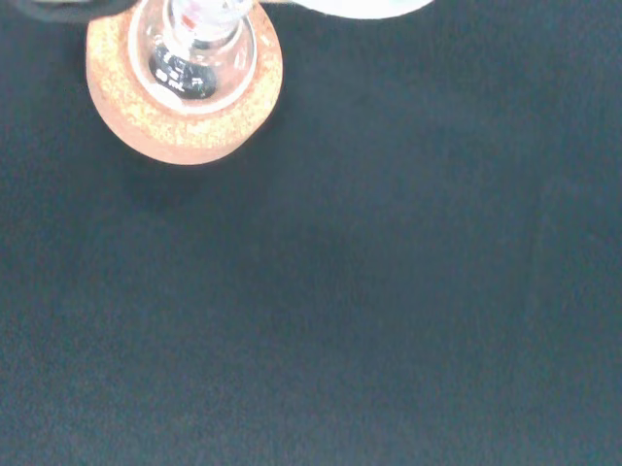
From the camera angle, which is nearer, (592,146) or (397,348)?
(397,348)

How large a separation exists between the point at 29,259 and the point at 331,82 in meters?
0.16

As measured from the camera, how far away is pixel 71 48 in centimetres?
25.3

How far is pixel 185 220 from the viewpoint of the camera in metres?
0.26

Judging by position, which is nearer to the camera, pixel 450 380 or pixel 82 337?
pixel 82 337

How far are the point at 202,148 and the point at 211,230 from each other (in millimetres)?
42

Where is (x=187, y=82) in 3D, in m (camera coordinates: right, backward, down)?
(-0.049, -0.232, -0.059)

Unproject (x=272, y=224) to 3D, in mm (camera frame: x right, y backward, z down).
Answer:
(-19, -278, -4)

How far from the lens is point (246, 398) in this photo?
0.871 ft

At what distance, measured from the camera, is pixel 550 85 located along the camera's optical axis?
34.8 centimetres

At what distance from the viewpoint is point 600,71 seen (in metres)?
0.36

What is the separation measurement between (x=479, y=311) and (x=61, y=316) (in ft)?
0.67

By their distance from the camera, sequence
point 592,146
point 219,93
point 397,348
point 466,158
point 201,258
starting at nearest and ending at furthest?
point 219,93
point 201,258
point 397,348
point 466,158
point 592,146

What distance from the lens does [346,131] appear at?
297mm

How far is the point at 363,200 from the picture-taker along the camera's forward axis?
11.69 inches

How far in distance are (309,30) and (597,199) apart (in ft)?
0.64

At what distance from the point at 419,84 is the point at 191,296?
0.532 feet

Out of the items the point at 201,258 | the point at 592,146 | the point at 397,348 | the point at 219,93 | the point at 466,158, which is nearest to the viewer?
the point at 219,93

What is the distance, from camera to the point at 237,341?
0.27 m

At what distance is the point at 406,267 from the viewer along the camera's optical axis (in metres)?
0.30

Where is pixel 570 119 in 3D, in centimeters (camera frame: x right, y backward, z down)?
(15.1, -35.1, -6.7)

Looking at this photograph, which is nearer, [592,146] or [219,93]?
[219,93]

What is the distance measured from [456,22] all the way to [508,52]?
0.04 m
